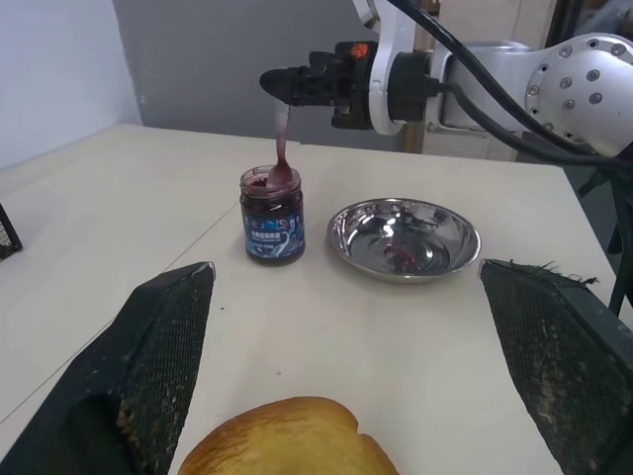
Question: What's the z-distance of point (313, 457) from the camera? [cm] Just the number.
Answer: 18.9

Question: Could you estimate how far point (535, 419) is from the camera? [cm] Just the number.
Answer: 7.8

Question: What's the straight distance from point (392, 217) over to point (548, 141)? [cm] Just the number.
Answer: 19.6

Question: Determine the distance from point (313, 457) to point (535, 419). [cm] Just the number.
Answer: 13.8

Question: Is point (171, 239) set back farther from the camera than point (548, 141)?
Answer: Yes

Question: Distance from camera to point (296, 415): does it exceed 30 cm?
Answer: No

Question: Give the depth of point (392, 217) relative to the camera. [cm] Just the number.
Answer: 40.6

